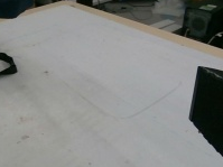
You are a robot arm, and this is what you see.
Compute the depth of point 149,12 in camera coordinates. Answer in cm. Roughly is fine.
The camera is 262 centimeters from point 149,12.
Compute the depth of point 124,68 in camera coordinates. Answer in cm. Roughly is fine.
The camera is 41 centimeters from point 124,68.
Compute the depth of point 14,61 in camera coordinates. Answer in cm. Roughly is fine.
The camera is 43 centimeters from point 14,61.
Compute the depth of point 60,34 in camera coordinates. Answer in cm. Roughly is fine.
The camera is 53 centimeters from point 60,34.
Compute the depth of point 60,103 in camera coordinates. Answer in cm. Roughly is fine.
The camera is 33 centimeters from point 60,103.
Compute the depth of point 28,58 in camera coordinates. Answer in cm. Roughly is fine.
The camera is 44 centimeters from point 28,58.
